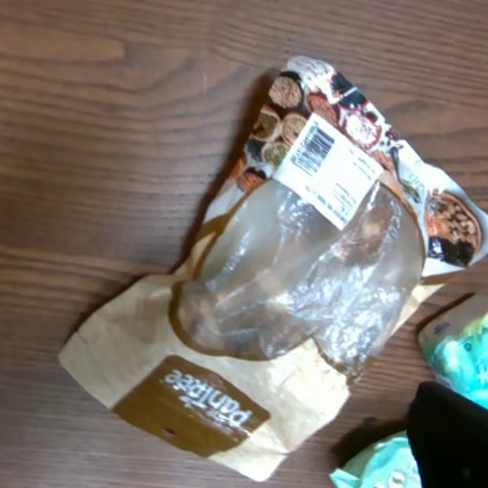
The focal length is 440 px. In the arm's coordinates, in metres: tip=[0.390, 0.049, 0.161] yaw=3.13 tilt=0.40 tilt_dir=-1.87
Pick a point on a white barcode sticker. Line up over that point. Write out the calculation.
White barcode sticker: pixel (331, 174)
Where the gripper would land: (162, 289)
Gap right in the picture ≈ 0.082 m
Gap up in the picture ≈ 0.061 m
Picture right, in the arm's axes = (cos(yaw), sin(yaw)) = (cos(3.13), sin(3.13)) = (-1.000, 0.012)
Picture up, in the arm's axes = (-sin(yaw), cos(yaw)) = (-0.012, -1.000)
Move = gap right · picture right + gap up · picture up = 0.082 · (-1.000, 0.012) + 0.061 · (-0.012, -1.000) = (-0.083, -0.060) m
Goal = tip + move = (0.390, 0.049) + (-0.083, -0.060) = (0.307, -0.011) m
Distance to move = √((-0.083)² + (-0.060)²) = 0.102 m
Lined up already (within 0.02 m)? 0.102 ≥ 0.02, so no
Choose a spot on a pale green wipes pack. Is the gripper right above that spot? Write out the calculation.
Pale green wipes pack: pixel (385, 458)
Where the gripper would land: (162, 289)
Gap right in the picture ≈ 0.134 m
Gap up in the picture ≈ -0.105 m
Picture right, in the arm's axes = (cos(yaw), sin(yaw)) = (cos(3.13), sin(3.13)) = (-1.000, 0.012)
Picture up, in the arm's axes = (-sin(yaw), cos(yaw)) = (-0.012, -1.000)
Move = gap right · picture right + gap up · picture up = 0.134 · (-1.000, 0.012) + (-0.105) · (-0.012, -1.000) = (-0.133, 0.107) m
Goal = tip + move = (0.390, 0.049) + (-0.133, 0.107) = (0.257, 0.156) m
Distance to move = √((-0.133)² + 0.107²) = 0.171 m
Lined up (within 0.02 m)? 0.171 ≥ 0.02, so no
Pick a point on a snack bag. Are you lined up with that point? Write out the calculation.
Snack bag: pixel (222, 353)
Where the gripper would land: (162, 289)
Gap right in the picture ≈ 0.029 m
Gap up in the picture ≈ -0.030 m
Picture right, in the arm's axes = (cos(yaw), sin(yaw)) = (cos(3.13), sin(3.13)) = (-1.000, 0.012)
Picture up, in the arm's axes = (-sin(yaw), cos(yaw)) = (-0.012, -1.000)
Move = gap right · picture right + gap up · picture up = 0.029 · (-1.000, 0.012) + (-0.030) · (-0.012, -1.000) = (-0.029, 0.030) m
Goal = tip + move = (0.390, 0.049) + (-0.029, 0.030) = (0.361, 0.079) m
Distance to move = √((-0.029)² + 0.030²) = 0.042 m
Lined up (within 0.02 m)? 0.042 ≥ 0.02, so no
